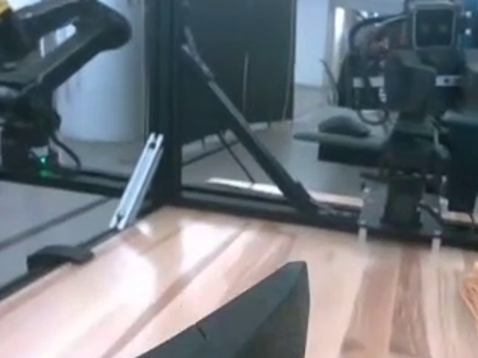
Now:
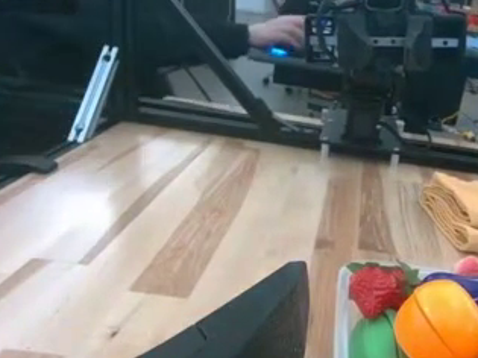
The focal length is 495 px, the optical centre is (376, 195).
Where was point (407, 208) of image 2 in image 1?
[447, 301]
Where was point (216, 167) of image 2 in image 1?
[249, 254]
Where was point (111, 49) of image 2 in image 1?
[157, 136]
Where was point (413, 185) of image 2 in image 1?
[455, 274]
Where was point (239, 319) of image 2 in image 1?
on the gripper
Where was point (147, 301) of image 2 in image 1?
out of view
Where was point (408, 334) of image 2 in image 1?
out of view
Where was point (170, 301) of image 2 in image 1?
out of view
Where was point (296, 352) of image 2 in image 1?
on the gripper
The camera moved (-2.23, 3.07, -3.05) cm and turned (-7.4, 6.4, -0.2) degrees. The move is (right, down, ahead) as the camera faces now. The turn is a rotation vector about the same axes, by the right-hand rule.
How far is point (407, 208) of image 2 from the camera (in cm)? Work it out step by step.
Same point in image 1: (447, 301)
Lens distortion: small
With the camera's turn undone = (447, 301) rotated by (7.4, -6.4, 0.2) degrees = (390, 235)
Disparity in y = 235 - 208 = 27 px
Pixels from centre = 235 - 195 = 40 px
Depth = (focal length * move down - pixels from centre * move ahead) / disparity = (495 * 3.07 - 40 * (-3.05)) / 27 = (1519.65 - (-122)) / 27 = 1641.65 / 27 = 60.8 cm
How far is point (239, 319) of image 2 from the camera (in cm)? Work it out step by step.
Same point in image 1: it moves with the camera, so can't triangulate
Estimated depth ≈ 7.6 cm
